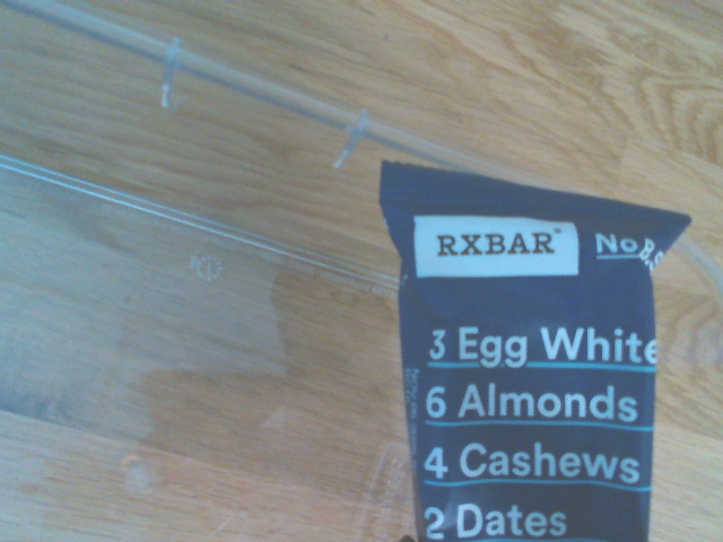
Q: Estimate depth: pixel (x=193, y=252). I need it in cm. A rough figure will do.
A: around 21 centimetres
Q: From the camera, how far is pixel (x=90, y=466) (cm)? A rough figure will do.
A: around 19 centimetres
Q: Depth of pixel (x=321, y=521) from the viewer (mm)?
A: around 208 millimetres
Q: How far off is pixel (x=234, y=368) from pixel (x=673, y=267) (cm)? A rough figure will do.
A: around 16 centimetres
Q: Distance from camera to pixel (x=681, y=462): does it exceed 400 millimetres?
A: no
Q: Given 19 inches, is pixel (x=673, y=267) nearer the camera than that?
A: yes
